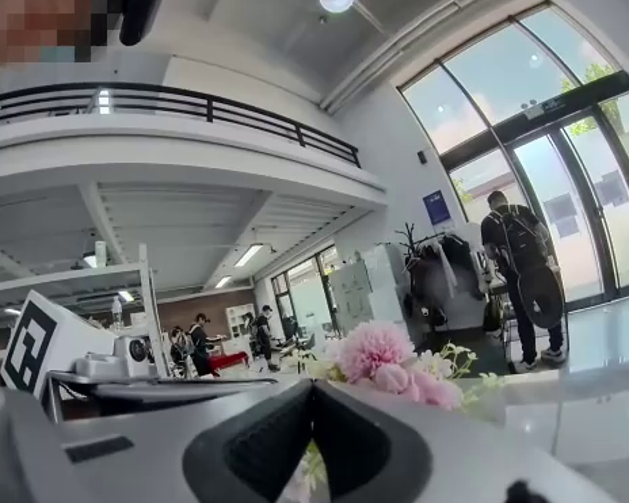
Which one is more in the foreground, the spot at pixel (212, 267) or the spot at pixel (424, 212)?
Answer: The spot at pixel (424, 212)
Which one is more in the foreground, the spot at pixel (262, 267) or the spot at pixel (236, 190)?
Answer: The spot at pixel (236, 190)
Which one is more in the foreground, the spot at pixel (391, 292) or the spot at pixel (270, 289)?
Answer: The spot at pixel (391, 292)
